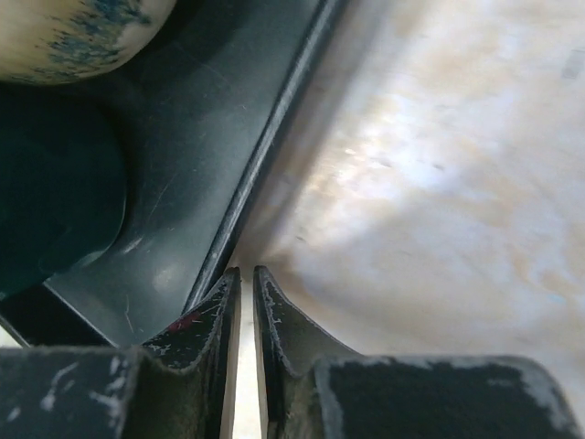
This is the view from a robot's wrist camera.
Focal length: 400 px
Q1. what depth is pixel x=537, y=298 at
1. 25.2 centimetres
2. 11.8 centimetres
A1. 2

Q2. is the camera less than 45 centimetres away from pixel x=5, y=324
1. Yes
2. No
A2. 1

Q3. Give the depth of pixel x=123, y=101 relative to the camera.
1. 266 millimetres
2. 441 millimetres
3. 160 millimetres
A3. 3

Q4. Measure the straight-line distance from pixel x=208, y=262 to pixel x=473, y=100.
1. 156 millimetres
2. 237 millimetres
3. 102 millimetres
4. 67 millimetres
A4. 3

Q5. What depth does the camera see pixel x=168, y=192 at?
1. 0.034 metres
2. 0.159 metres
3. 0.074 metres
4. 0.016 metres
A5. 2

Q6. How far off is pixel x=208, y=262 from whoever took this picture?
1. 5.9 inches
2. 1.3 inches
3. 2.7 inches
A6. 1

